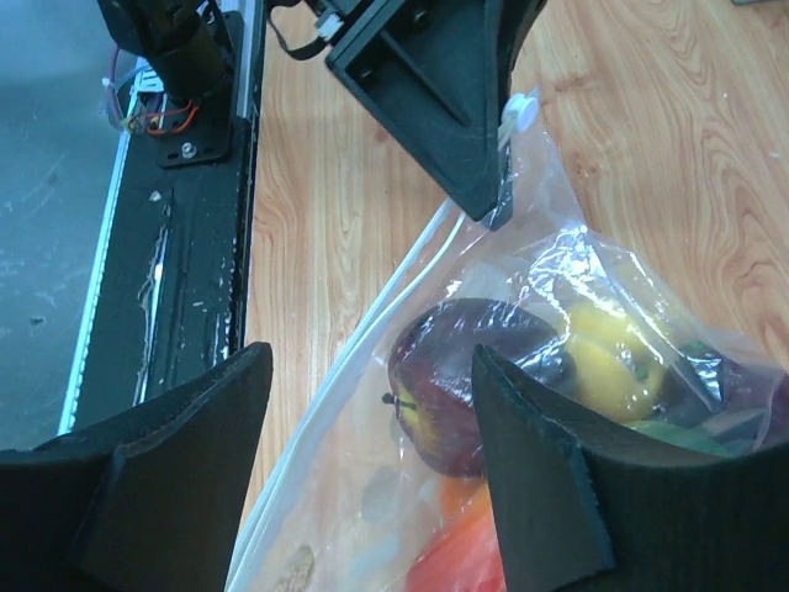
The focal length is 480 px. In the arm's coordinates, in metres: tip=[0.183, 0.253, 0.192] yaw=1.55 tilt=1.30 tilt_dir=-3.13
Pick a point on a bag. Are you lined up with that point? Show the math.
Bag: at (374, 505)
Where the gripper would land if it went straight down: (413, 438)
Offset right in the picture ≈ -0.026 m
Offset up in the picture ≈ -0.041 m
Picture right, in the arm's axes = (cos(yaw), sin(yaw)) = (cos(1.55), sin(1.55)) = (0.021, 1.000)
Picture up, in the arm's axes = (-sin(yaw), cos(yaw)) = (-1.000, 0.021)
Move = offset right × picture right + offset up × picture up = -0.026 × (0.021, 1.000) + (-0.041) × (-1.000, 0.021) = (0.040, -0.027) m
New position = tip + move = (0.183, 0.253) + (0.040, -0.027) = (0.223, 0.226) m
Length of the move = √(0.040² + (-0.027)²) = 0.048 m
Lined up (within 0.02 m)? 0.048 ≥ 0.02, so no
